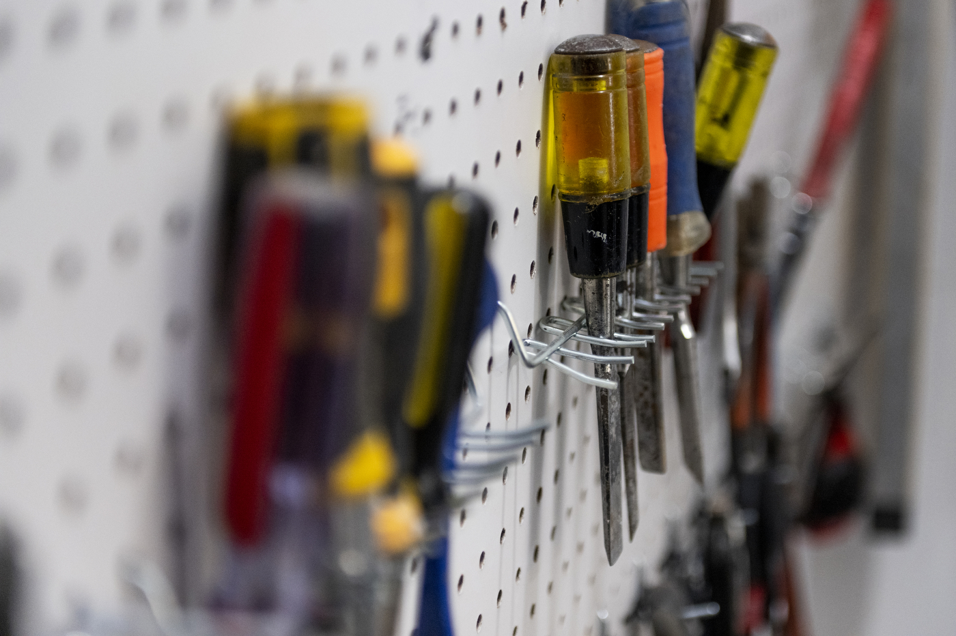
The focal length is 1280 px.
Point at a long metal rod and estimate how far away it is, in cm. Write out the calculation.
Location: (607, 413)
Endpoints: (599, 278), (613, 561)
Size in the image = sqrt((613 - 599)^2 + (561 - 278)^2) = 283 px
Actual size: about 12.2 cm
Depth = focal length * actual size / size in the image = 1280 * 12.2 / 283 = 55.2 cm
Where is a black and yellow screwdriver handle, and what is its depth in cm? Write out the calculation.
Location: (728, 104)
Endpoints: (704, 211), (748, 24)
Size in the image = sqrt((748 - 704)^2 + (211 - 24)^2) = 192 px
Actual size: about 9.2 cm
Depth = focal length * actual size / size in the image = 1280 * 9.2 / 192 = 61.3 cm
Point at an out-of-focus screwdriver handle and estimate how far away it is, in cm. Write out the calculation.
Location: (446, 330)
Endpoints: (425, 508), (463, 193)
Size in the image = sqrt((463 - 425)^2 + (508 - 193)^2) = 317 px
Actual size: about 11.4 cm
Depth = focal length * actual size / size in the image = 1280 * 11.4 / 317 = 46.0 cm
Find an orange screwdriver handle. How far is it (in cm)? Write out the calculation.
Location: (656, 150)
Endpoints: (654, 49), (657, 249)
Size in the image = sqrt((657 - 654)^2 + (249 - 49)^2) = 200 px
Actual size: about 8.8 cm
Depth = focal length * actual size / size in the image = 1280 * 8.8 / 200 = 56.3 cm
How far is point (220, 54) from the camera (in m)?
0.41
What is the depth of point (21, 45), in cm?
36.8
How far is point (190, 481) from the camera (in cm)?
40.6
